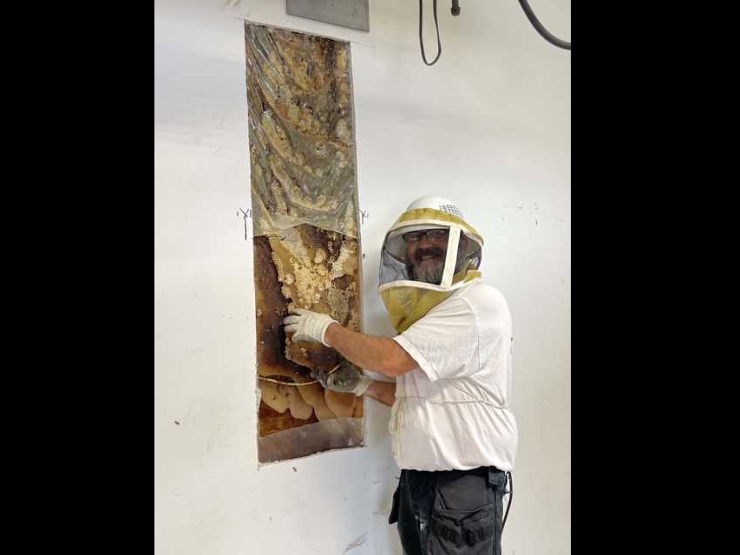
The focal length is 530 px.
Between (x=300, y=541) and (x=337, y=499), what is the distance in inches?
7.1

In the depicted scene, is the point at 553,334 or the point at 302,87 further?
the point at 553,334

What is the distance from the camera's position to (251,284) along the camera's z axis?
65.7 inches

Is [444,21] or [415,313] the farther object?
[444,21]

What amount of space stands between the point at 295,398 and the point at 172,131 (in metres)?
0.93

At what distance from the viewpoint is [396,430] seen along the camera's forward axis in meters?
1.73

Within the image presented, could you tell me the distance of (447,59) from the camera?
6.97ft

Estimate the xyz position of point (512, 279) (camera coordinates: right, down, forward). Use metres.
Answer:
(0.61, 0.01, 2.28)

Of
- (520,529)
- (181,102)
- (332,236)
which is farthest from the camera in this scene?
(520,529)

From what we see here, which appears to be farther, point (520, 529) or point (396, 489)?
point (520, 529)

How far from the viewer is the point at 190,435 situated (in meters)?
1.55

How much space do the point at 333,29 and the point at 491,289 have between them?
1072 millimetres

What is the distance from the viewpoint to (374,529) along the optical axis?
6.22 feet

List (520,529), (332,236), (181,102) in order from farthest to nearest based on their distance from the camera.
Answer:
(520,529) → (332,236) → (181,102)

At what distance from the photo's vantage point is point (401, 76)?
201 centimetres

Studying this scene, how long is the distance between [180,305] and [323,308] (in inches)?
19.0

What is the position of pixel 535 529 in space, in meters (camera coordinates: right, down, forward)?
(0.71, 1.09, 2.29)

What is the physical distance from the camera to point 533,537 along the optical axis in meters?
2.28

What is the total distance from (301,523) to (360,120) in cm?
140

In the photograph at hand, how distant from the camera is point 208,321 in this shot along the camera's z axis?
62.8 inches

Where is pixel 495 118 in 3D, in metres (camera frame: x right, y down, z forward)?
(0.54, -0.68, 2.26)

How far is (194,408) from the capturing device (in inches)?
61.6

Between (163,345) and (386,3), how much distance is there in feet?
4.81
